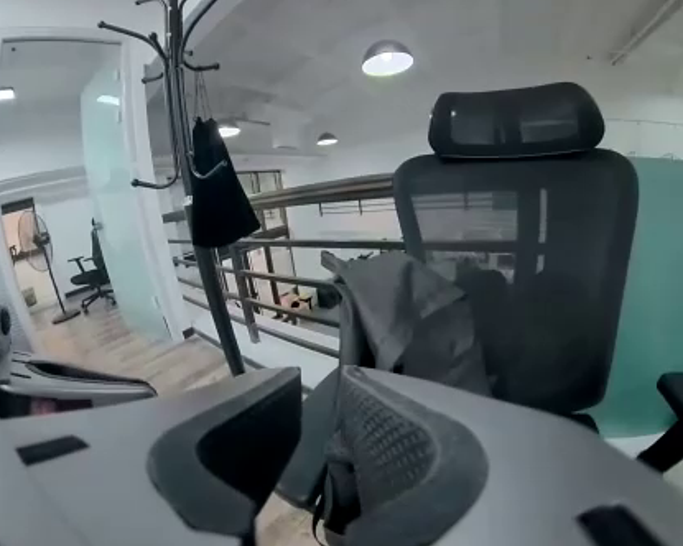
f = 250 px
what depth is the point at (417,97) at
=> Approximately 3.90m.
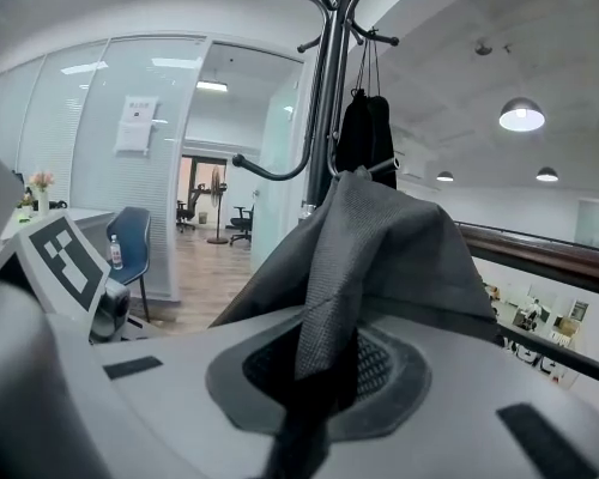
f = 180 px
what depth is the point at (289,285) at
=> Approximately 0.11m.
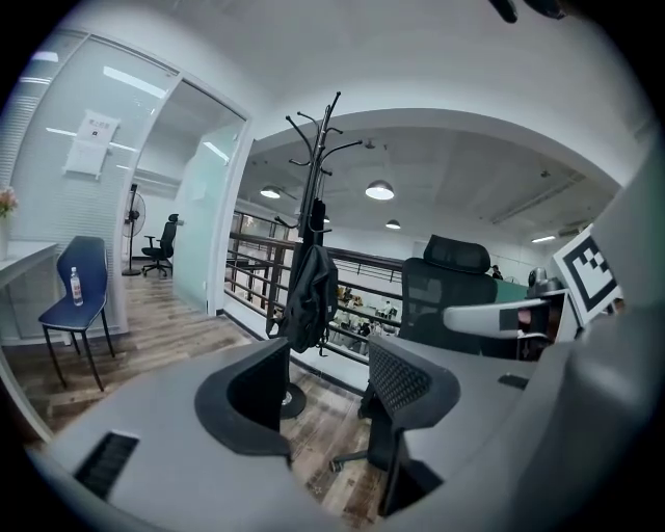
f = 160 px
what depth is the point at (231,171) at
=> Approximately 1.34m.
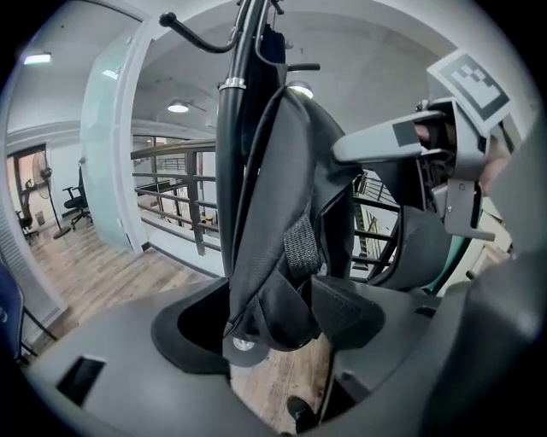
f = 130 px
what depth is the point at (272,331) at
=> Approximately 0.12m.
